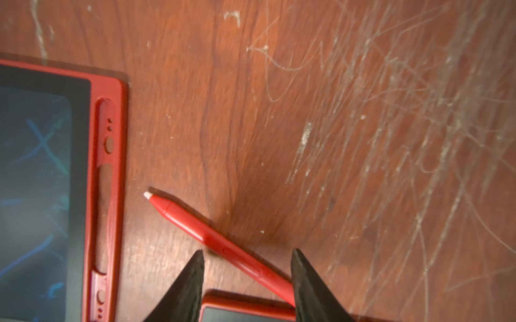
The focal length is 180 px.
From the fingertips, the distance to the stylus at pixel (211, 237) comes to 0.024 meters.
